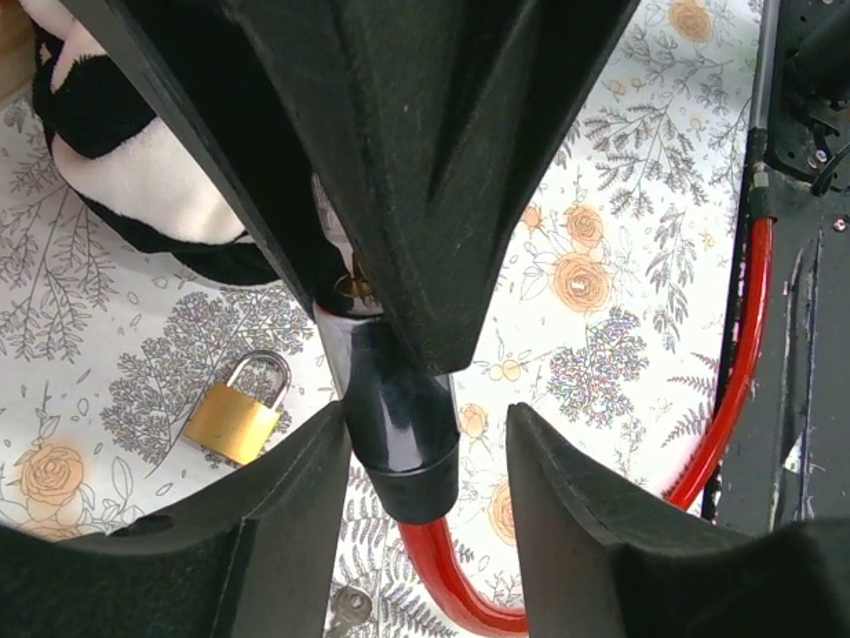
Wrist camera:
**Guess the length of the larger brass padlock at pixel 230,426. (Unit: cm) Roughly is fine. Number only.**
6

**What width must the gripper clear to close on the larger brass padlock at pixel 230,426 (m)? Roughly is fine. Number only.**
0.04

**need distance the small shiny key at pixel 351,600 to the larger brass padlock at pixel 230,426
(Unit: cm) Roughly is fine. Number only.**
11

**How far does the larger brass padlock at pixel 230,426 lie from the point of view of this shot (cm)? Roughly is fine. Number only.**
29

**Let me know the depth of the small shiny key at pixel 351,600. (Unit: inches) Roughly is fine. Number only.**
12

